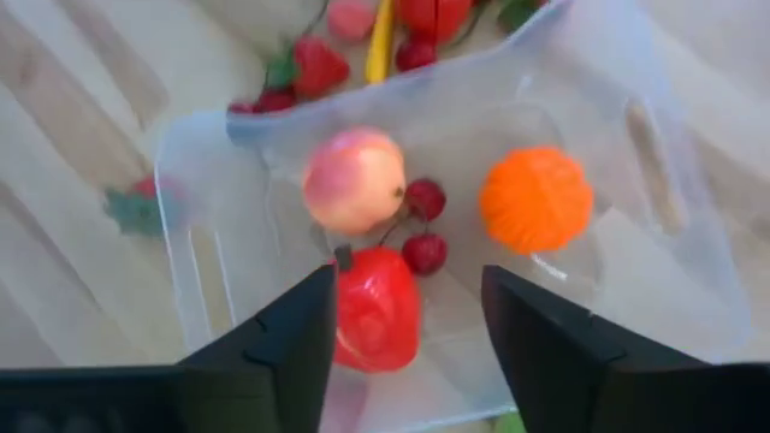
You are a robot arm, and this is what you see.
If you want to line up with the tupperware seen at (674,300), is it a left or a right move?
Right
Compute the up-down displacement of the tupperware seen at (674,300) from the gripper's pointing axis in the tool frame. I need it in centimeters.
5.6 cm down
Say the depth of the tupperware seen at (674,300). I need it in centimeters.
20.2 cm
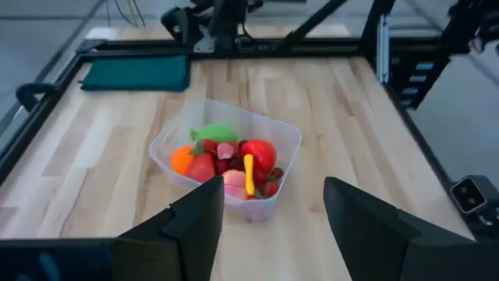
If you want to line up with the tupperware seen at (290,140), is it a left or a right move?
Right
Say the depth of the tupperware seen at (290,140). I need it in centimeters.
47.8 cm
